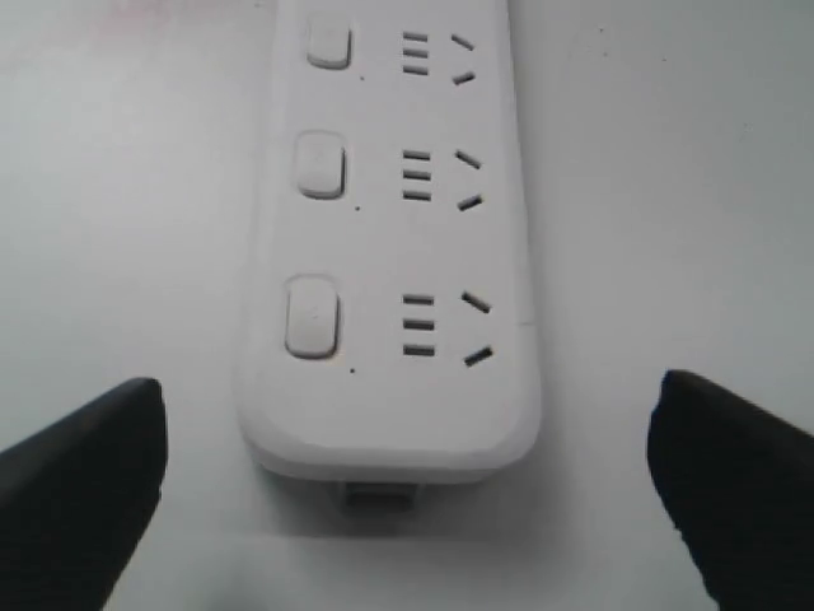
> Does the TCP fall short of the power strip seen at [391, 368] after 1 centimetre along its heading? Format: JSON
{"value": true}
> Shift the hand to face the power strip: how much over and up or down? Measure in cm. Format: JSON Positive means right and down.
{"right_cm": -0.5, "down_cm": -0.2}
